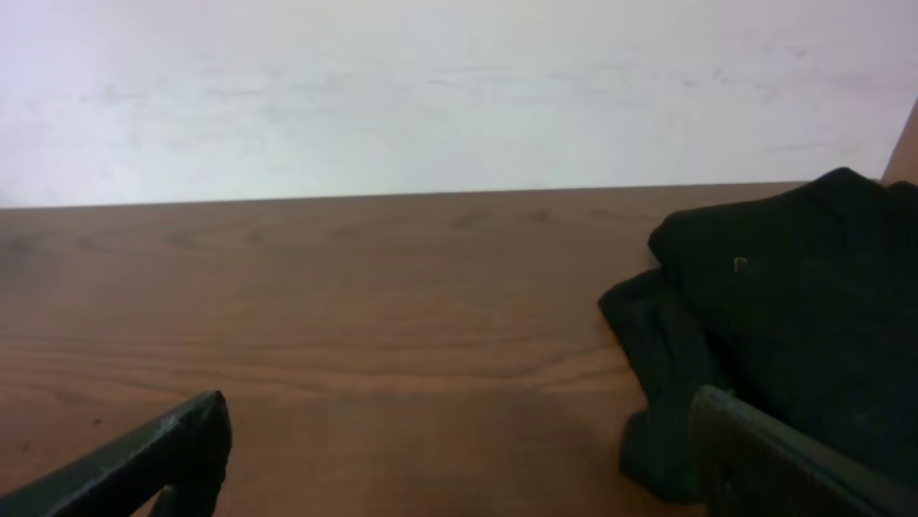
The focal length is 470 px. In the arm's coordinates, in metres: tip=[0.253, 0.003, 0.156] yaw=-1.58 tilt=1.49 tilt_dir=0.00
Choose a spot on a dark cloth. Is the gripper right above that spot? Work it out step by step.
Dark cloth: at (769, 315)
Spot straight below the gripper: below the image
Error right in the image ≈ 0.187 m
Error up in the image ≈ 0.169 m
Image right, in the arm's axes = (cos(yaw), sin(yaw)) = (cos(-1.58), sin(-1.58)) = (-0.009, -1.000)
Image up, in the arm's axes = (-sin(yaw), cos(yaw)) = (1.000, -0.009)
Move = error right × image right + error up × image up = 0.187 × (-0.009, -1.000) + 0.169 × (1.000, -0.009) = (0.167, -0.189) m
Goal = tip + move = (0.253, 0.003) + (0.167, -0.189) = (0.420, -0.186) m
Length of the move = √(0.167² + (-0.189)²) = 0.252 m
Lined up (within 0.02 m)? 0.252 ≥ 0.02, so no
